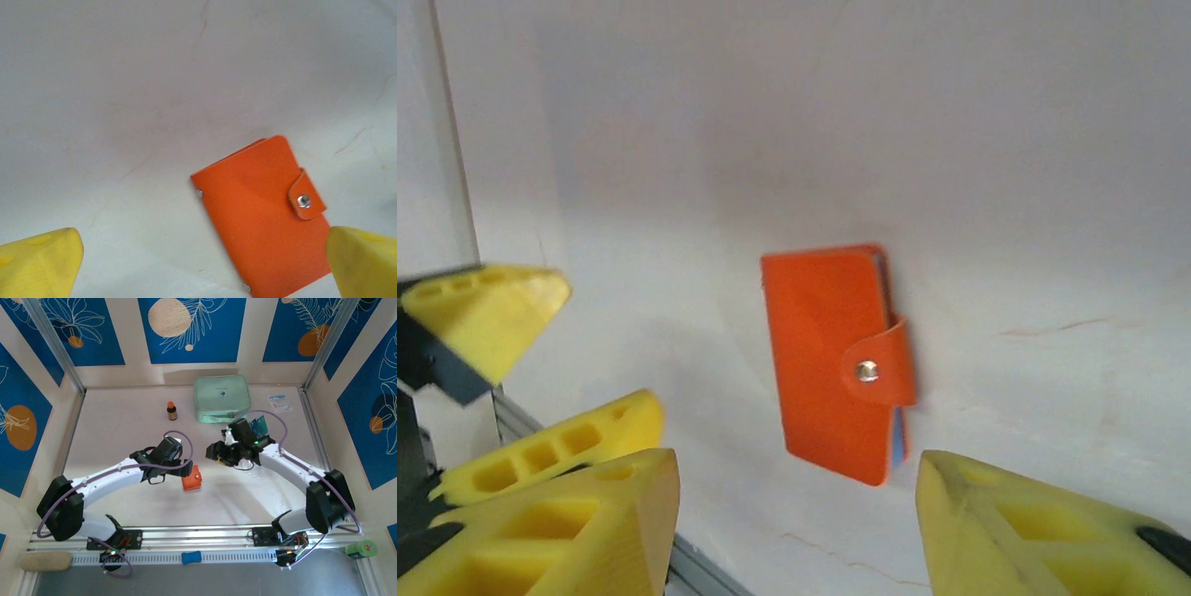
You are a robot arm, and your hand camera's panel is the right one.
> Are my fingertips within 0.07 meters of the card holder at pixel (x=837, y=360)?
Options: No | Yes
No
